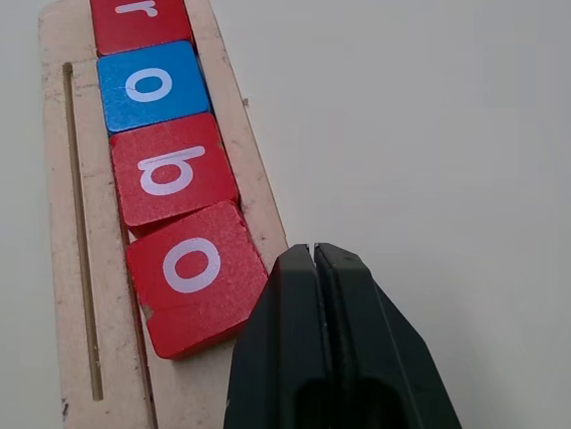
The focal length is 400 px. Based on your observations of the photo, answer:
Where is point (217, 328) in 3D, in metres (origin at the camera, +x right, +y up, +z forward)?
(-0.015, -0.025, 0.088)

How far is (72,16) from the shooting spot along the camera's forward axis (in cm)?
14.3

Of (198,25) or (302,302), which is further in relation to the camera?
(198,25)

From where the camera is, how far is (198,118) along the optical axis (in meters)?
0.12

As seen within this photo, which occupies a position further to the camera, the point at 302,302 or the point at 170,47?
the point at 170,47

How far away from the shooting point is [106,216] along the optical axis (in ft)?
0.36

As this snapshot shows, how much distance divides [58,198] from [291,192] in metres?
0.07

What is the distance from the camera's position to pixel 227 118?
0.12 m

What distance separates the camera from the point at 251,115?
13.4cm

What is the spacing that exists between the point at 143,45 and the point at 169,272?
0.264ft

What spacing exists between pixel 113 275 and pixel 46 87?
0.239 feet

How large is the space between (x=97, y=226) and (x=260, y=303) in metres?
0.06

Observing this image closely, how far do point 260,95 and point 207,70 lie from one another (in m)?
0.02

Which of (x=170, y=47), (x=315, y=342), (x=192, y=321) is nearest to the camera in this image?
(x=315, y=342)

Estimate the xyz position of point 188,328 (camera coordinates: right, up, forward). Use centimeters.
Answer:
(-2.2, -2.6, 8.9)

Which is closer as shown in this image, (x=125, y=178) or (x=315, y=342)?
(x=315, y=342)

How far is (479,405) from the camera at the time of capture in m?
0.10

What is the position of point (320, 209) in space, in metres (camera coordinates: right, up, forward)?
(0.011, 0.001, 0.120)

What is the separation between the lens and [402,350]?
65 millimetres

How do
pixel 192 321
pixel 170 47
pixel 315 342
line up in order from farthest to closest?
pixel 170 47, pixel 192 321, pixel 315 342

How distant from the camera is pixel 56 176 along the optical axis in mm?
115

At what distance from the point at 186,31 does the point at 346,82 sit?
57 mm

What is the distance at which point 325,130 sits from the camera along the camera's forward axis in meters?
0.13
